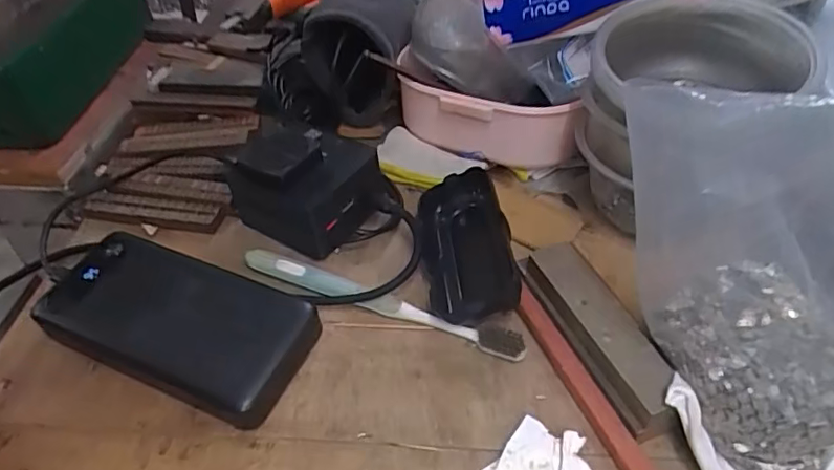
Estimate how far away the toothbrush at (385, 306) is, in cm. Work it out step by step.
Edge pixels: (244, 255), (526, 350)
Real size parallel to the image plane ≈ 17.6 cm
Apparent size = √((526 - 244)² + (350 - 255)²) = 298 px
Focal length ≈ 590 px
Depth = focal length × real size / apparent size = 590 × 17.6 / 298 = 34.8 cm
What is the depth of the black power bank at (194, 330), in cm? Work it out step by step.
Edge pixels: (72, 270), (294, 376)
Real size parallel to the image plane ≈ 14.0 cm
Apparent size = √((294 - 72)² + (376 - 270)²) = 246 px
Depth = focal length × real size / apparent size = 590 × 14.0 / 246 = 33.6 cm
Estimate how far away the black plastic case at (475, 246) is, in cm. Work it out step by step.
Edge pixels: (453, 173), (474, 325)
Real size parallel to the image plane ≈ 9.5 cm
Apparent size = √((474 - 453)² + (325 - 173)²) = 153 px
Depth = focal length × real size / apparent size = 590 × 9.5 / 153 = 36.6 cm
